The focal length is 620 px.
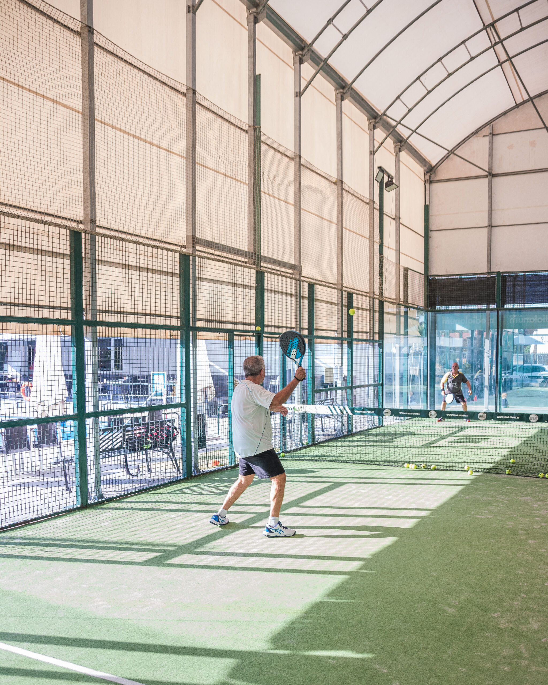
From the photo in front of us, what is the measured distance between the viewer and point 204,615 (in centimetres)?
388

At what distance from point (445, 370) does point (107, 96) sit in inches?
517

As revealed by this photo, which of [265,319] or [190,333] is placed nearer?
[190,333]

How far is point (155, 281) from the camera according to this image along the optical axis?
778 cm

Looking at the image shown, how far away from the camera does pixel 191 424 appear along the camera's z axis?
826 centimetres

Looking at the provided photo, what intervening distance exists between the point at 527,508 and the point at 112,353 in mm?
4850

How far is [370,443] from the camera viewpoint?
11555 mm

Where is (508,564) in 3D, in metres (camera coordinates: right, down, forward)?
(1.82, 1.73, 4.79)

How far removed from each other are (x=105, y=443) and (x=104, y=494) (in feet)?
1.86

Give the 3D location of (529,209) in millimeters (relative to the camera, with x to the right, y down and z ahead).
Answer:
(7020, -3659, 16906)

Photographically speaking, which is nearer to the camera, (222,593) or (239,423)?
(222,593)

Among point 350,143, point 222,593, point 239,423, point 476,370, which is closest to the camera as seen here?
point 222,593

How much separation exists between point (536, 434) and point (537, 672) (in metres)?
10.1

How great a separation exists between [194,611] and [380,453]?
6.79m

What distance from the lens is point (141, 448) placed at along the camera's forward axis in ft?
24.1

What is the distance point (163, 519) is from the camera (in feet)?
20.2

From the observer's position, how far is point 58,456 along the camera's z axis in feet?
21.3

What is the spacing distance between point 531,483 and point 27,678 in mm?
6434

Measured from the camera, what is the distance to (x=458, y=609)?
3945 mm

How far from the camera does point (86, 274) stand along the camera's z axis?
22.1ft

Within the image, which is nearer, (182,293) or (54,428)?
(54,428)

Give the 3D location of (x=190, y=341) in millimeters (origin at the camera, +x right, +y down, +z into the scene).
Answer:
(-1118, -16, 8242)

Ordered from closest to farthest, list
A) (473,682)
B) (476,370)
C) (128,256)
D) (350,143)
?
(473,682)
(128,256)
(350,143)
(476,370)
